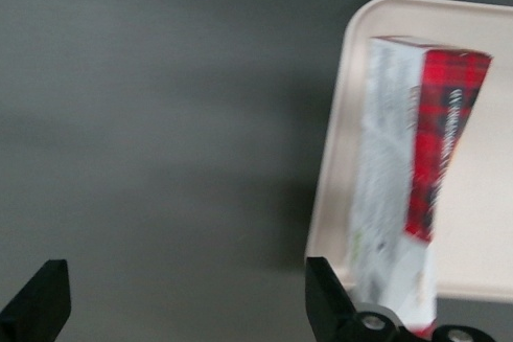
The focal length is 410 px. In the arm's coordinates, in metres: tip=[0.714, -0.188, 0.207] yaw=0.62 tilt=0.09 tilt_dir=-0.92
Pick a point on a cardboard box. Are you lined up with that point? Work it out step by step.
Cardboard box: pixel (415, 189)
Going straight down, the gripper lands at: (197, 135)
Offset right in the picture ≈ 0.138 m
Offset up in the picture ≈ -0.009 m
Picture right, in the arm's axes = (cos(yaw), sin(yaw)) = (cos(0.62), sin(0.62)) = (0.814, 0.581)
Picture up, in the arm's axes = (-sin(yaw), cos(yaw)) = (-0.581, 0.814)
Move = offset right × picture right + offset up × picture up = 0.138 × (0.814, 0.581) + (-0.009) × (-0.581, 0.814) = (0.118, 0.073) m
Goal = tip + move = (0.714, -0.188) + (0.118, 0.073) = (0.832, -0.115) m
Length of the move = √(0.118² + 0.073²) = 0.139 m
Lined up (within 0.02 m)? 0.139 ≥ 0.02, so no
